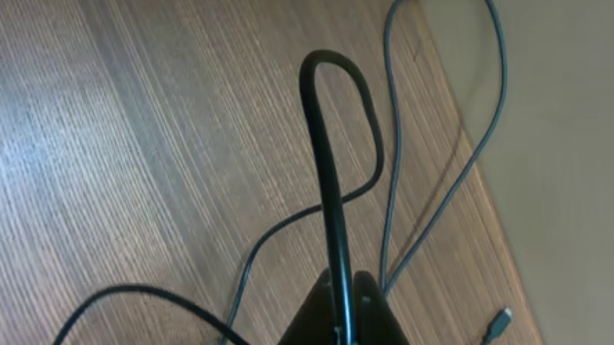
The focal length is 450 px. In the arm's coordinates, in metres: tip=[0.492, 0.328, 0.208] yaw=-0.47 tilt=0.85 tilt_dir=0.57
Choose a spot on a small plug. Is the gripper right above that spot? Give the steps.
Small plug: pixel (498, 323)
Where the gripper would land: (170, 261)
Gap right in the image ≈ 0.289 m
Gap up in the image ≈ -0.055 m
Image right, in the arm's axes = (cos(yaw), sin(yaw)) = (cos(-0.47), sin(-0.47)) = (0.892, -0.453)
Image up, in the arm's axes = (-sin(yaw), cos(yaw)) = (0.453, 0.892)
Move = gap right × image right + gap up × image up = 0.289 × (0.892, -0.453) + (-0.055) × (0.453, 0.892) = (0.233, -0.180) m
New position = tip + move = (0.492, 0.328) + (0.233, -0.180) = (0.725, 0.148) m
Distance to move = √(0.233² + (-0.180)²) = 0.294 m
Lined up (within 0.02 m)? 0.294 ≥ 0.02, so no
